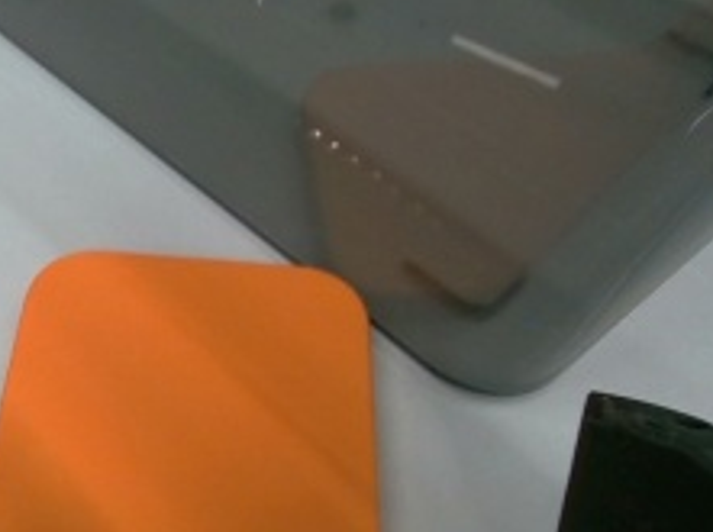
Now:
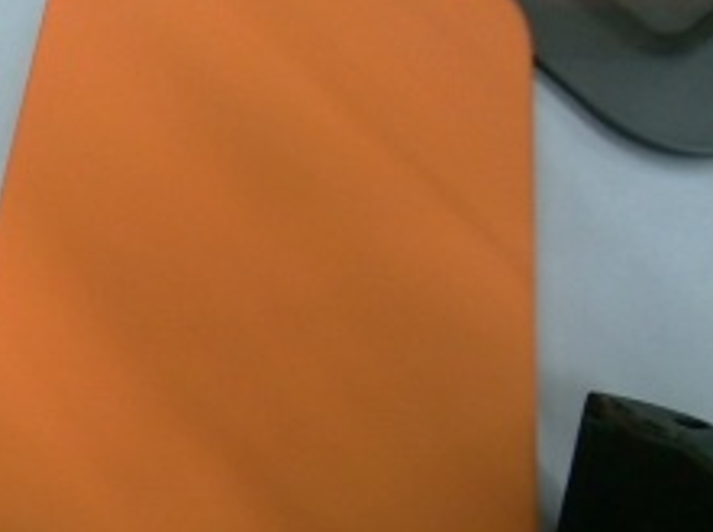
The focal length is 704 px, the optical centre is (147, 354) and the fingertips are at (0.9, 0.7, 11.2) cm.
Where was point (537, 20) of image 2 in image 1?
[371, 300]
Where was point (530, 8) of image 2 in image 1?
[364, 292]
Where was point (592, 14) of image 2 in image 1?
[419, 292]
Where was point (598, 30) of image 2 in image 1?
[424, 303]
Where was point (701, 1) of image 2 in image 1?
[501, 280]
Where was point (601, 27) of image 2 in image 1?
[427, 300]
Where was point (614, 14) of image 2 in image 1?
[437, 292]
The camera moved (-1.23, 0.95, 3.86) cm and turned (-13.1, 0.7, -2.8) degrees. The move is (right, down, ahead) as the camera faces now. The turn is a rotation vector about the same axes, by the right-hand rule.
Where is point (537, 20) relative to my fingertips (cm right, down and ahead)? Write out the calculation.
Match in image 1: (371, 300)
Lens distortion: small
Corrected for the turn = (371, 300) rotated by (13.1, -0.7, 2.8) degrees = (378, 144)
Shift in x = 378 - 537 = -159 px
Pixels from centre = 378 - 147 = 231 px
Depth = (focal length * move right - pixels from centre * move ahead) / shift = (704 * (-1.23) - 231 * 3.86) / (-159) = (-865.92 - 891.66) / (-159) = -1757.58 / (-159) = 11.1 cm
Right of the camera = (x - centre x) * depth / focal length = (537 - 147) * 11.1 / 704 = 6.1 cm
Down from the camera = (y - centre y) * depth / focal length = (20 - 354) * 11.1 / 704 = -5.3 cm
Offset = (right, down, depth) - fingertips = (6.1, -5.3, 11.1) - (0.9, 0.7, 11.2) = (5.2, -6.0, -0.1) cm
Between the fingers? no
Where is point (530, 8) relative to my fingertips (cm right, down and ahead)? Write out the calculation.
Match in image 1: (364, 292)
Lens distortion: small
Corrected for the turn = (364, 292) rotated by (13.1, -0.7, 2.8) degrees = (371, 135)
Shift in x = 371 - 530 = -159 px
Pixels from centre = 371 - 147 = 224 px
Depth = (focal length * move right - pixels from centre * move ahead) / shift = (704 * (-1.23) - 224 * 3.86) / (-159) = (-865.92 - 864.64) / (-159) = -1730.56 / (-159) = 10.9 cm
Right of the camera = (x - centre x) * depth / focal length = (530 - 147) * 10.9 / 704 = 5.9 cm
Down from the camera = (y - centre y) * depth / focal length = (8 - 354) * 10.9 / 704 = -5.4 cm
Offset = (right, down, depth) - fingertips = (5.9, -5.4, 10.9) - (0.9, 0.7, 11.2) = (5.0, -6.1, -0.3) cm
Between the fingers? no
